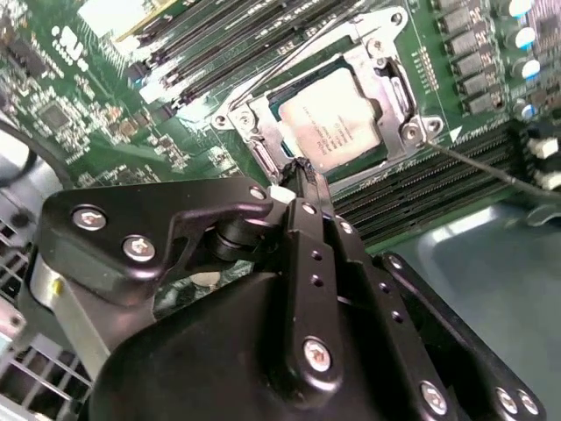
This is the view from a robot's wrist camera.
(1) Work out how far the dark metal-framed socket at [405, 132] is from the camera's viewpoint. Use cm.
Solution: Roughly 17.5 centimetres.
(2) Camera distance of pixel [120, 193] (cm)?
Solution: I'd estimate 8.5 centimetres.
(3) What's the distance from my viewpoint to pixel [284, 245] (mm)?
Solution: Its depth is about 104 millimetres.
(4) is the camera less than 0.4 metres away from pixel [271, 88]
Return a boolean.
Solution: true
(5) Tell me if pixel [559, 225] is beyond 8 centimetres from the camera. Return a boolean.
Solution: true
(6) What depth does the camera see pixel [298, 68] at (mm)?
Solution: 164 millimetres or so.
